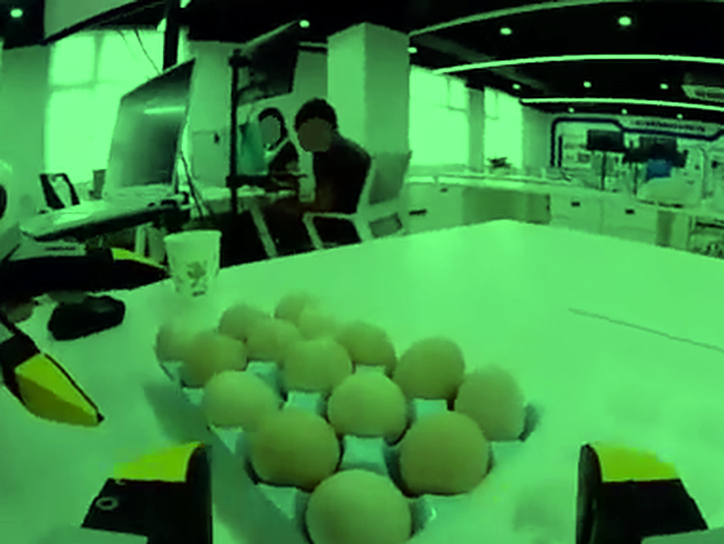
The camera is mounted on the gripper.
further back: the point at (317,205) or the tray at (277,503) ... The point at (317,205)
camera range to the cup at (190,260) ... 43.9 centimeters
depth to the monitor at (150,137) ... 64.2 centimeters
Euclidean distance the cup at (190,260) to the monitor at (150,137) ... 36.6 centimeters
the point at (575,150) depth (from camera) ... 502.3 centimeters
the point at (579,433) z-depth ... 17.3 centimeters
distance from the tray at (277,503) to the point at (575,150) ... 607.6 centimeters
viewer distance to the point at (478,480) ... 14.8 centimeters
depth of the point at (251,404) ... 18.8 centimeters
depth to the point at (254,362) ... 24.6 centimeters
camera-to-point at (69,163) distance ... 329.1 centimeters
